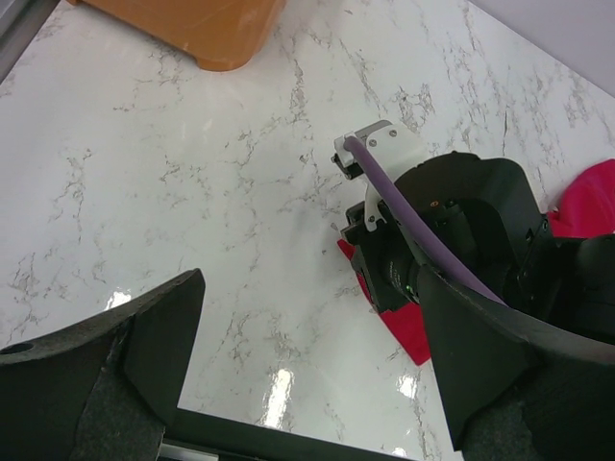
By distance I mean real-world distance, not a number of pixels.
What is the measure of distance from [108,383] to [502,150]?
2.011 ft

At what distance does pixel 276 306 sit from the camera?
38.3cm

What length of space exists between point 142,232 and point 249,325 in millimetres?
134

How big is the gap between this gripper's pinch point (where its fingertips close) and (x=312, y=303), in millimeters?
255

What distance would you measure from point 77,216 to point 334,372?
0.288m

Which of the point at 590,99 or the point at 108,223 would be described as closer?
the point at 108,223

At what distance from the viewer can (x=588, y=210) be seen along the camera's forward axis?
23.88 inches

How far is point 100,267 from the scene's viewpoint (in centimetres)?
33.3

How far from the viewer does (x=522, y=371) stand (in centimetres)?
7.5

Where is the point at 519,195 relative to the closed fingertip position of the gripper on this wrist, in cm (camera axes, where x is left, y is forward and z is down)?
(-10.4, 3.5, -3.7)

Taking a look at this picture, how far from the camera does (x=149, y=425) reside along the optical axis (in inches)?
4.00

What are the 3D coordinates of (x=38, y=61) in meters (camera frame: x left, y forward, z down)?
(0.262, 0.356, -0.163)

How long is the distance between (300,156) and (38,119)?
256 mm

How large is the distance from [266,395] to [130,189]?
23.6cm

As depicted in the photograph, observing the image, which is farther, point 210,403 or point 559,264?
point 210,403

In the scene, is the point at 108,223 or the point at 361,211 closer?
the point at 361,211

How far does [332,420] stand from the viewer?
0.376 m

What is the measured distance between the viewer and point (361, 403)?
39.1 cm

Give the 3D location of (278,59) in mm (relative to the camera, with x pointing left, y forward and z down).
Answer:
(42, 460, -212)

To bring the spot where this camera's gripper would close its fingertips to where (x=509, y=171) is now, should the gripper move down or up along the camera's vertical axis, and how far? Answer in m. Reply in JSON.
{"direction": "up", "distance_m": 0.048}

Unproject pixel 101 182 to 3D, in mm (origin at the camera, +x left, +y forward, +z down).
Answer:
(198, 350, -46)

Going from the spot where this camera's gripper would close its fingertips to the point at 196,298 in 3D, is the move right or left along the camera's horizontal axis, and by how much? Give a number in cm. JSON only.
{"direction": "left", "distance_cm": 4.2}

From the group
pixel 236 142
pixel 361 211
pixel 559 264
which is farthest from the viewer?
pixel 236 142

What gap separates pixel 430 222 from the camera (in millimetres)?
192

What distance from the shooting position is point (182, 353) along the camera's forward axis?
126 mm

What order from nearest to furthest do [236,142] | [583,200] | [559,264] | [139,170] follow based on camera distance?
[559,264]
[139,170]
[236,142]
[583,200]

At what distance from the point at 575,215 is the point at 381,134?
0.476 meters
